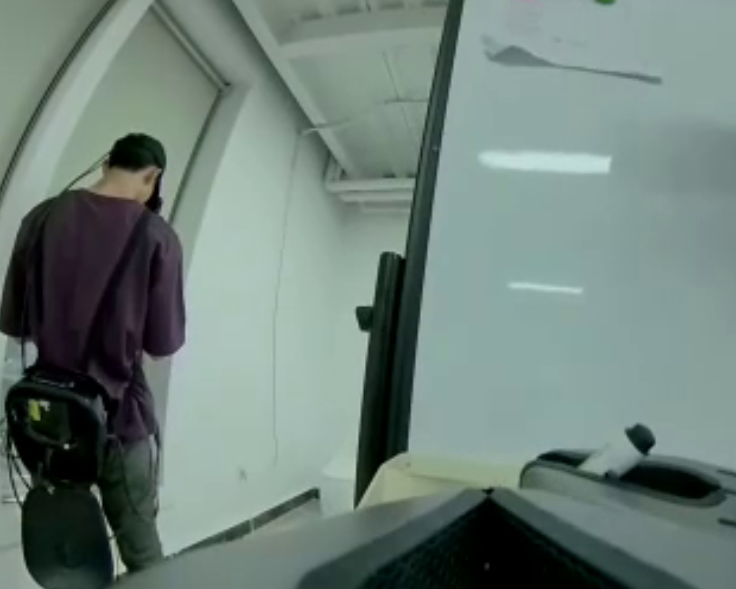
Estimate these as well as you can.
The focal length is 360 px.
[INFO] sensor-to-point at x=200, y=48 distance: 1.78m.
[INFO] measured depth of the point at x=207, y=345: 2.07m.
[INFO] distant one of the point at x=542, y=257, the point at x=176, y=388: The point at x=176, y=388.
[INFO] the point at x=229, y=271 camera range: 2.20m.
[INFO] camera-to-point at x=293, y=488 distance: 2.79m.
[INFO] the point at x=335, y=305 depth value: 3.30m.
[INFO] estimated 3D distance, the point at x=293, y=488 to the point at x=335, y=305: 1.58m.
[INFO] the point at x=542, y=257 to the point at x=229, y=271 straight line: 2.16m.
